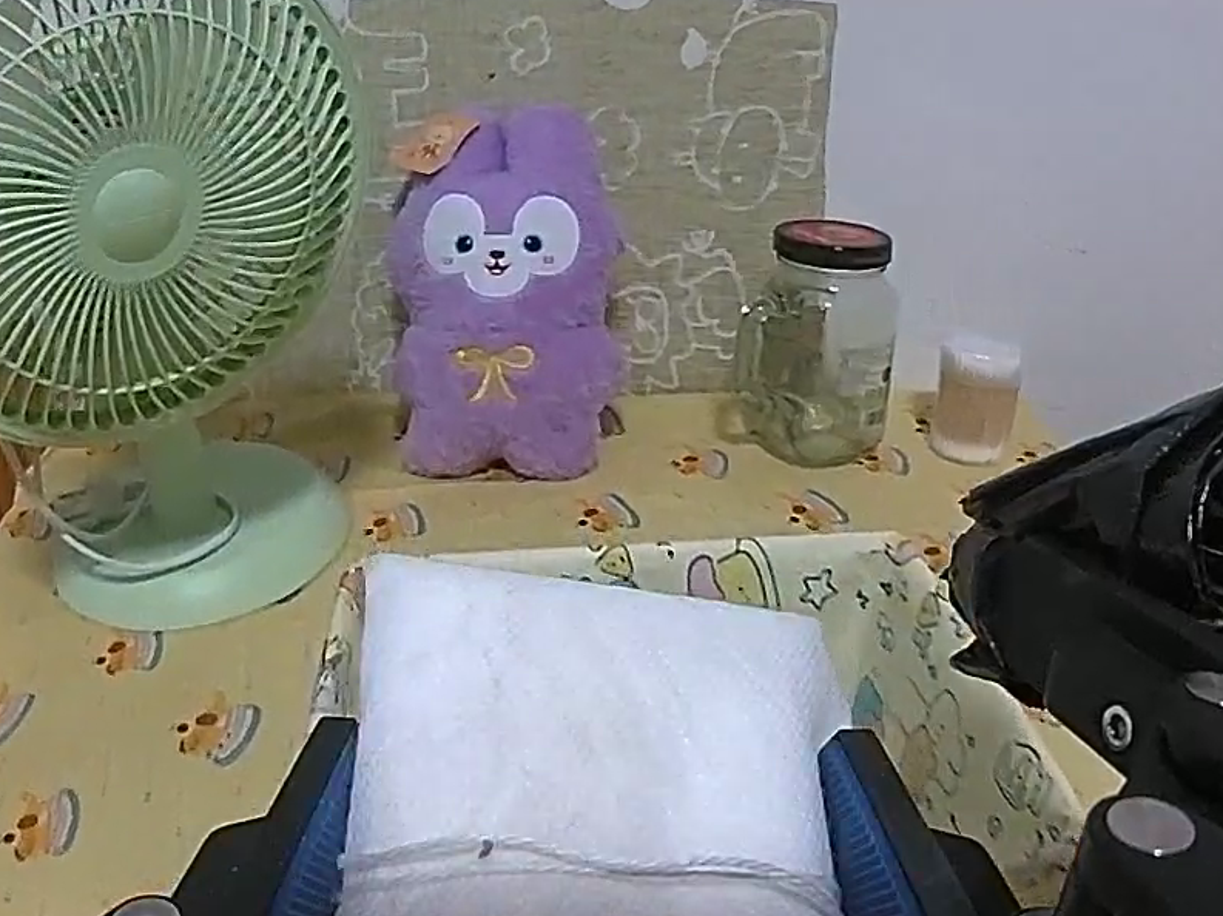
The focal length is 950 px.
Operator: Sweeping sideways from the photo's centre, which direction gets you to the jar before you hit the edge, right or left?
Robot: right
Operator: To carry something from the jar over to the purple toy, which direction in the camera image does the arm travel, left or right?
Robot: left
